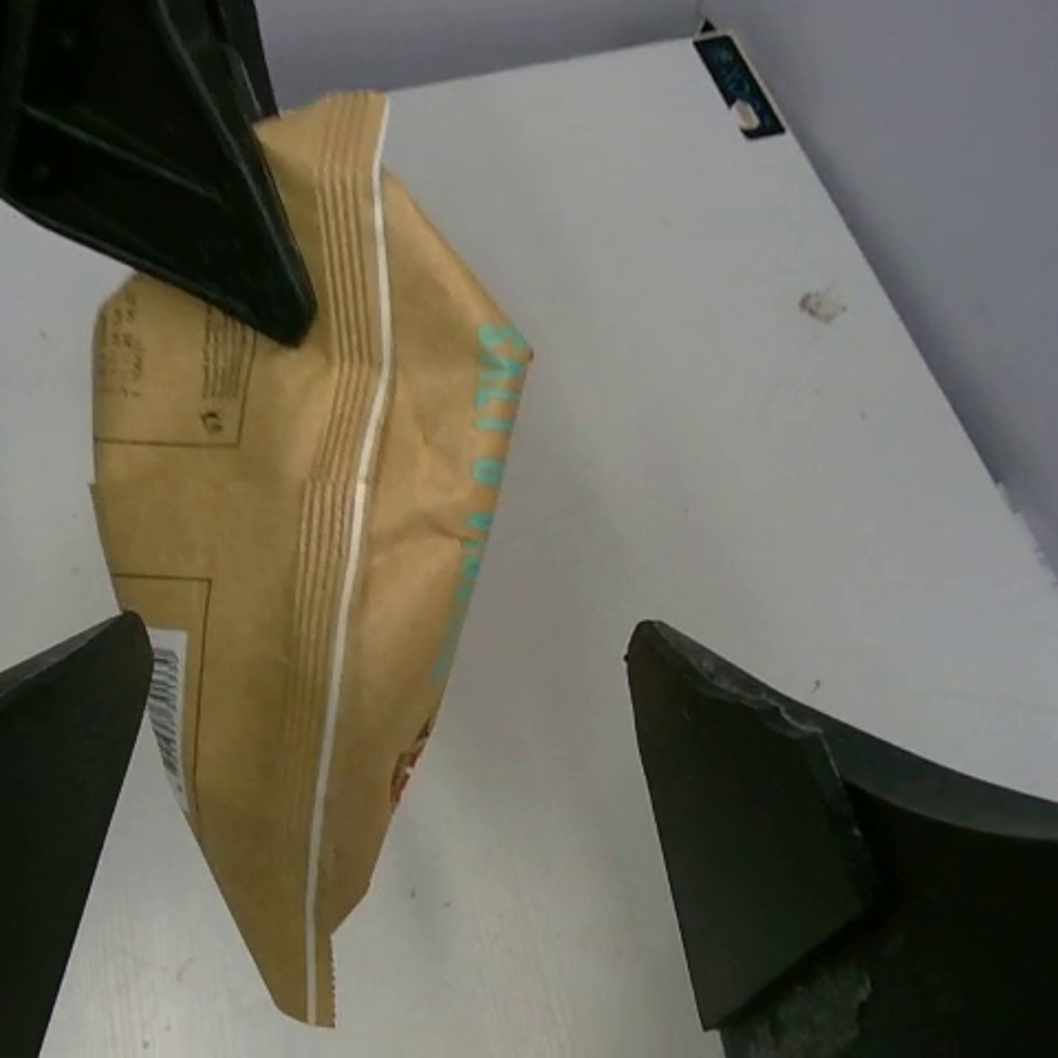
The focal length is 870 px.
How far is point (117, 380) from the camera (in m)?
0.22
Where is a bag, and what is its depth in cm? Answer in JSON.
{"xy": [298, 497], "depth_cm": 19.9}
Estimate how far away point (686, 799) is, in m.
0.12
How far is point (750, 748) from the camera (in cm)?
9.8
